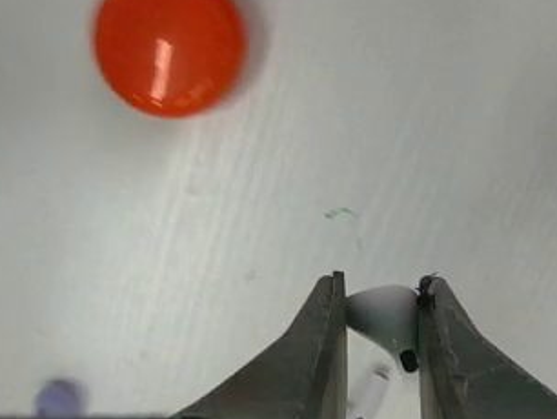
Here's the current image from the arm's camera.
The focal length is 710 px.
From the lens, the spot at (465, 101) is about 23 centimetres away.
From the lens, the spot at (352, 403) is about 26 centimetres away.
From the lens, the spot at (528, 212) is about 23 centimetres away.
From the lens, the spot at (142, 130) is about 26 centimetres away.
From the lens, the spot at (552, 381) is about 24 centimetres away.
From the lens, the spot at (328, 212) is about 25 centimetres away.
